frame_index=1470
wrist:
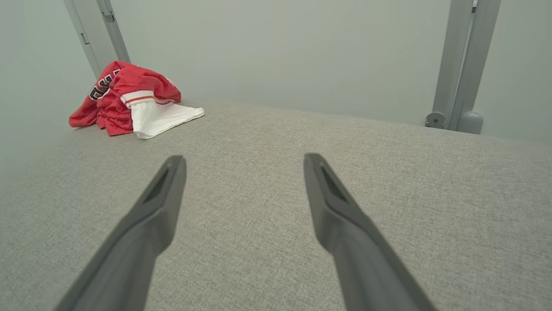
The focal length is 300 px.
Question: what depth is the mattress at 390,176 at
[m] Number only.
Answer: 0.302

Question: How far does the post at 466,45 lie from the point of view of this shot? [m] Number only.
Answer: 0.586

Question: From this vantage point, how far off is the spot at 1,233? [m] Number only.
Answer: 0.284

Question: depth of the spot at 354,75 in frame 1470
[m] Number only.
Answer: 0.701

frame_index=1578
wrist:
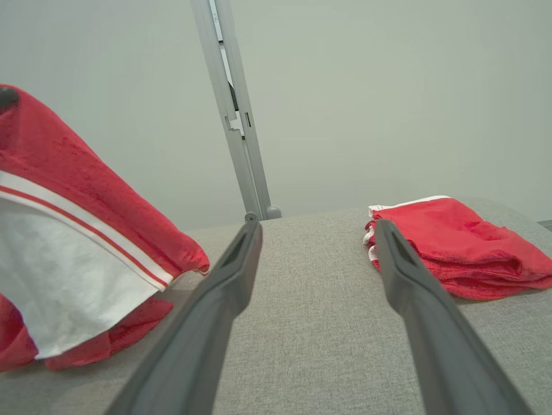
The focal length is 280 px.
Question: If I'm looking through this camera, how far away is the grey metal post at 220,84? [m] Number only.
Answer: 0.684

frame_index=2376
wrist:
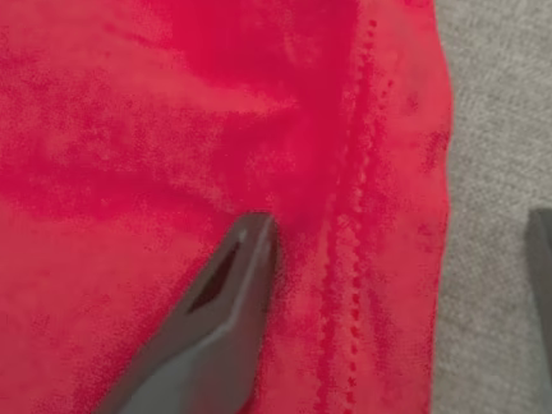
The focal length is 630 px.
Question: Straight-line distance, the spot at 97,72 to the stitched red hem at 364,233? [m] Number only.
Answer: 0.054

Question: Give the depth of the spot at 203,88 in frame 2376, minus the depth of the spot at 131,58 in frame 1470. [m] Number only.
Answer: -0.889

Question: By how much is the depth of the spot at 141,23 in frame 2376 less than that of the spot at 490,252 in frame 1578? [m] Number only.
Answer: 0.115

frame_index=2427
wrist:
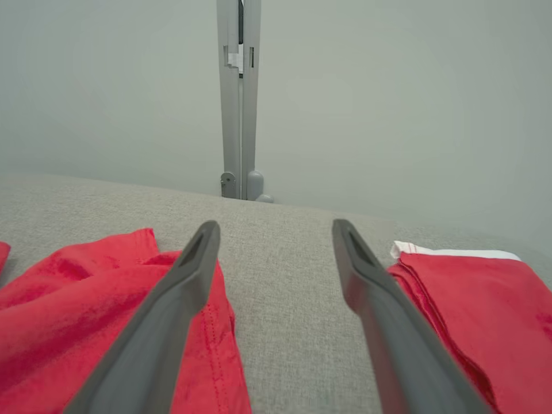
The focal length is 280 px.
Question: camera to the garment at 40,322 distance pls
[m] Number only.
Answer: 0.154

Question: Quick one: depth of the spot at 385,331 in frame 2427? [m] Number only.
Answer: 0.067

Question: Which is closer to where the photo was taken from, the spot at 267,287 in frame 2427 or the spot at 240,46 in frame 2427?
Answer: spot at 267,287 in frame 2427

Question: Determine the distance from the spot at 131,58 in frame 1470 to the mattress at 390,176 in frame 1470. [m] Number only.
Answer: 1.014

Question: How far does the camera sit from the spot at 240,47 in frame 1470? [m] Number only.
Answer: 0.786

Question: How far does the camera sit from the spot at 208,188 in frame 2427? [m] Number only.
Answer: 0.706

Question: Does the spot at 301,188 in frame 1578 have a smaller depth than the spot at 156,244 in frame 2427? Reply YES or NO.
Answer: NO

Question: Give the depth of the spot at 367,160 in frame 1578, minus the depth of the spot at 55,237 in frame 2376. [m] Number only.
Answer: 0.637

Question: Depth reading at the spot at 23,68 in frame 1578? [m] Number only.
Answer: 0.689

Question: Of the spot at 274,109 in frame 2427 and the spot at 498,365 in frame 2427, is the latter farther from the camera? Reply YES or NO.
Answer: NO

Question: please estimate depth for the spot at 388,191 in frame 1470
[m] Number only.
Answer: 0.282

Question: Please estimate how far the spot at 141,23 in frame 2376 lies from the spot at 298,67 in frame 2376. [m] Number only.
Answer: 0.031

